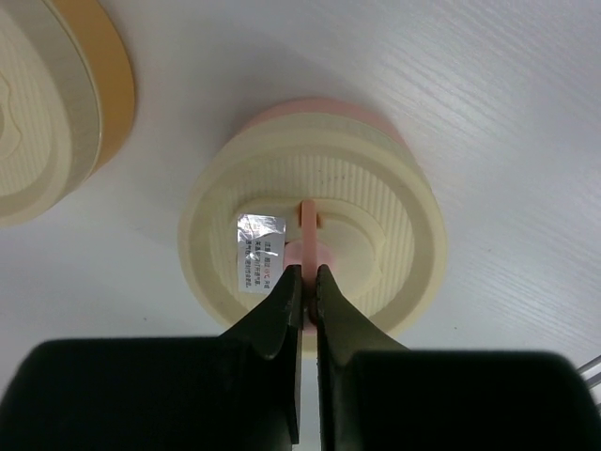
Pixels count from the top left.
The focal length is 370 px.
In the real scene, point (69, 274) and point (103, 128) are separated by 15.5 centimeters, point to point.
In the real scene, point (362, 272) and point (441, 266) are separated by 3.4 centimeters, point to point.
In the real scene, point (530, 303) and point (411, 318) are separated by 12.4 centimeters, point to point.
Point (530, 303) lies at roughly 24.0 centimeters from the camera.
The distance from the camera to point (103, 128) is 15.9 centimeters.
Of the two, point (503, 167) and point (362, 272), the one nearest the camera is point (362, 272).
